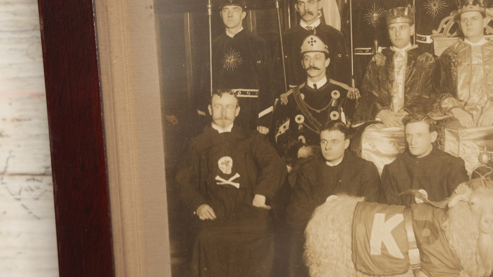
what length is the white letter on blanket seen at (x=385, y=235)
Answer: roughly 0.32 metres
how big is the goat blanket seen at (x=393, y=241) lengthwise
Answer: roughly 0.80 metres
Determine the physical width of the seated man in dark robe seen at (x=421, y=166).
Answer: roughly 0.58 metres
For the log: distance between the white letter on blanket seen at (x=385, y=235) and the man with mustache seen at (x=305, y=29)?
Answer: roughly 1.71 metres
